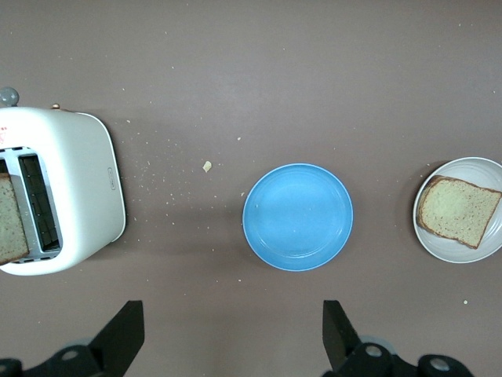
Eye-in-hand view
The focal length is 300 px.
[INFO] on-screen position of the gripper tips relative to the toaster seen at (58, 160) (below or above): Below
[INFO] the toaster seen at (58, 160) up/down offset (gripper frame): 3.2 in up
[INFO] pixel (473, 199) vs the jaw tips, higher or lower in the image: Higher
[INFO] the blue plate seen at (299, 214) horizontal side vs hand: Right
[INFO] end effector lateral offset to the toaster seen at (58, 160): 9.4 in to the left
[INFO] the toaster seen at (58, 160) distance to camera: 15.1 in
